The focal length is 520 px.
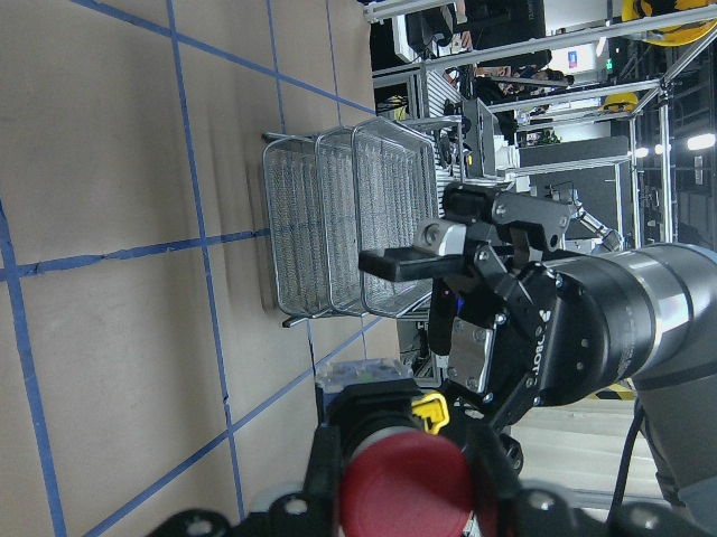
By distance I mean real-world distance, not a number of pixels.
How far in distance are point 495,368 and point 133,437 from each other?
16.38 inches

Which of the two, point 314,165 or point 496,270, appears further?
point 314,165

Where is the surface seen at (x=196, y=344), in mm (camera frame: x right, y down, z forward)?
(-191, 85, 602)

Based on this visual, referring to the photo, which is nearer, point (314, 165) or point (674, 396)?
point (674, 396)

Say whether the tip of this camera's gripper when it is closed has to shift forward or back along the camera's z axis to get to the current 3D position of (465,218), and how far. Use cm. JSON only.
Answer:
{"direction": "forward", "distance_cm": 4.0}

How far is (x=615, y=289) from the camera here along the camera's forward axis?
0.255 m

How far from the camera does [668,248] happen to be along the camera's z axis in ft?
1.090

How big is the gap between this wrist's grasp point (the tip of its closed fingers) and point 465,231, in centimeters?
8.5

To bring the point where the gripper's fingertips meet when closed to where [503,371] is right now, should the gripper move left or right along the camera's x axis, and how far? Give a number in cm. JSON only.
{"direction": "right", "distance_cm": 5.0}

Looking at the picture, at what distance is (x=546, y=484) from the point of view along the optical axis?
12.1cm

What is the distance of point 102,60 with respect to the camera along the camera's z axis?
49.4cm

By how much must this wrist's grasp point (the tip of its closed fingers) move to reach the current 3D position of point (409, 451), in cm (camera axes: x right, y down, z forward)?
(0.0, -1.2, -3.0)

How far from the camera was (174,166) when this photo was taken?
58.1cm

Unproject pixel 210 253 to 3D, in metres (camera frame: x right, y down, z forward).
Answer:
(-0.184, -0.021, 0.631)

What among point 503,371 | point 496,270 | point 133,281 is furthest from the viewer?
point 133,281

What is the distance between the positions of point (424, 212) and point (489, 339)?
74.1 cm

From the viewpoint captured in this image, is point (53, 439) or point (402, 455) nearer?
point (402, 455)

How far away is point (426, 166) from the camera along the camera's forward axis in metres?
0.945

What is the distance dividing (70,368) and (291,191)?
0.413 m

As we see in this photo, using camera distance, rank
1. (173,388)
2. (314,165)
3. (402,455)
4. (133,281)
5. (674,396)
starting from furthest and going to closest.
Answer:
(314,165) → (173,388) → (133,281) → (674,396) → (402,455)

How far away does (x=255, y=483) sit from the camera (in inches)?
27.61

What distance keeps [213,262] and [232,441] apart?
0.748 feet

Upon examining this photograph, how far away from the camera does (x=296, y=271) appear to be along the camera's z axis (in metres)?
0.776

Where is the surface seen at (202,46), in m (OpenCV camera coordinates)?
(-0.195, -0.275, 0.636)

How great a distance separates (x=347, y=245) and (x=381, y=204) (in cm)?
8.6

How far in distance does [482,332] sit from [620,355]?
0.077 metres

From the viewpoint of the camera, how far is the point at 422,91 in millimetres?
1818
